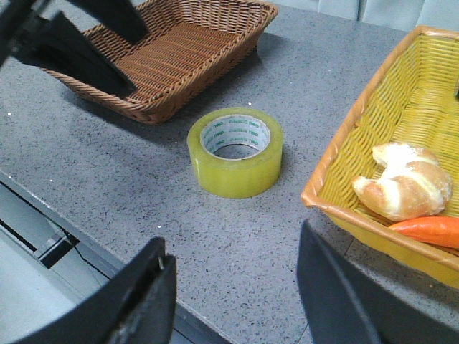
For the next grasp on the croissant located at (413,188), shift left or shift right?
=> Right, judging by the image.
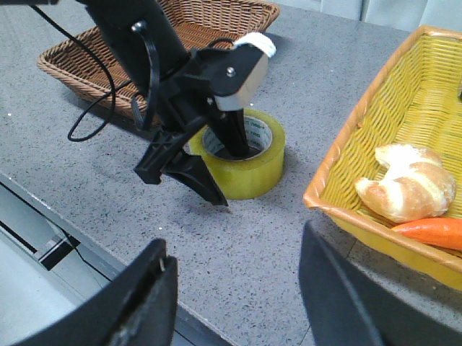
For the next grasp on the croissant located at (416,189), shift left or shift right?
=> Right, judging by the image.
